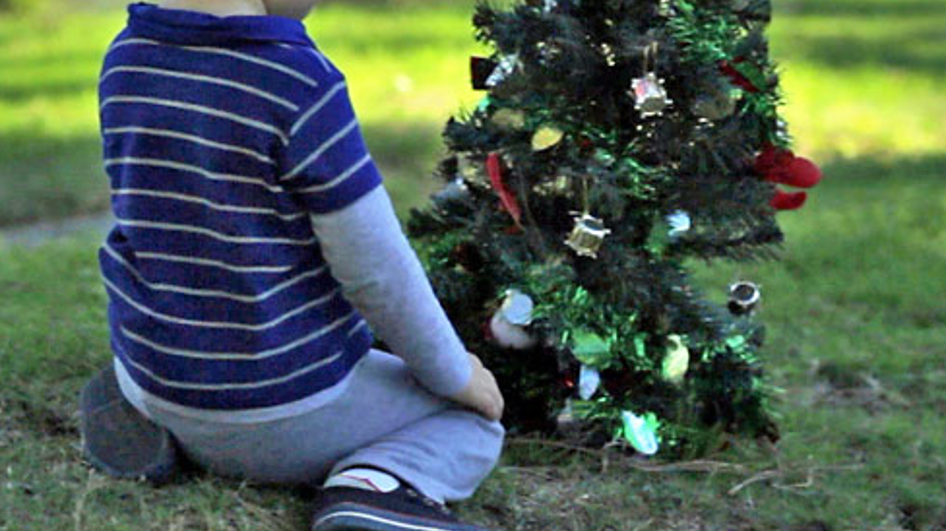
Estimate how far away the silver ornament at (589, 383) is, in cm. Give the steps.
Edge pixels: (589, 366), (585, 401)
True size ≈ 6.9 cm
Size in the image = √((589 − 585)² + (401 − 366)²) = 35 px
Focal length ≈ 4050 px
Distance from the camera = focal length × true size / size in the image = 4050 × 6.9 / 35 = 798.4 cm
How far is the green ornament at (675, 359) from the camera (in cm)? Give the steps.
Edge pixels: (681, 338), (668, 381)
True size ≈ 9.1 cm
Size in the image = √((681 − 668)² + (381 − 338)²) = 45 px
Distance from the camera = focal length × true size / size in the image = 4050 × 9.1 / 45 = 819.0 cm
